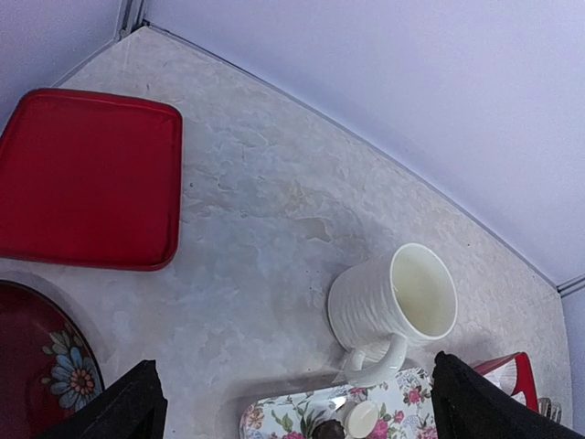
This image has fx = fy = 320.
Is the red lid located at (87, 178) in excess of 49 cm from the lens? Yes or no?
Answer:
no
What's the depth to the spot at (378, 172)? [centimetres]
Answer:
45.4 cm
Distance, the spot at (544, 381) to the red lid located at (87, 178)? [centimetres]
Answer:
78.4 cm
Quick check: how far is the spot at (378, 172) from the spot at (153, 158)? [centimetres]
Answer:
30.8 cm
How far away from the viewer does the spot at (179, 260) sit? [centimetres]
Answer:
25.7 cm
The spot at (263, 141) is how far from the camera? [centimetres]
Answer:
37.1 cm
